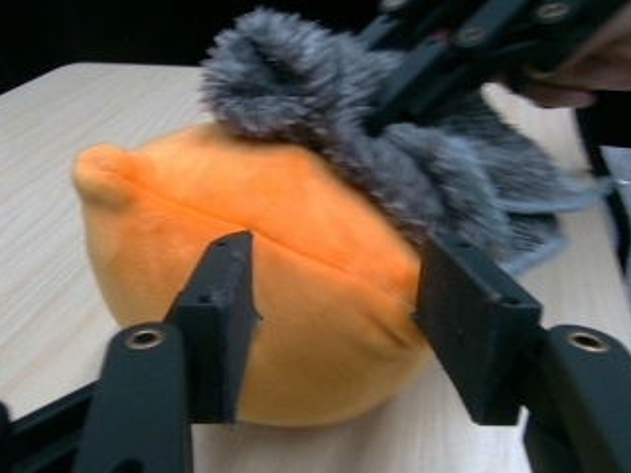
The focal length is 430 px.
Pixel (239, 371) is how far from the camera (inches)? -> about 3.2 inches
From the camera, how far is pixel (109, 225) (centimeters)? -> about 12.0 centimeters
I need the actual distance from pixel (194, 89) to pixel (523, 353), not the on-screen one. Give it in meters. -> about 0.455 meters
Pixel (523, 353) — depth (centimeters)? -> about 7.5 centimeters
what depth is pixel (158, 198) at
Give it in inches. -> about 4.3 inches
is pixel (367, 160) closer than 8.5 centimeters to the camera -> no
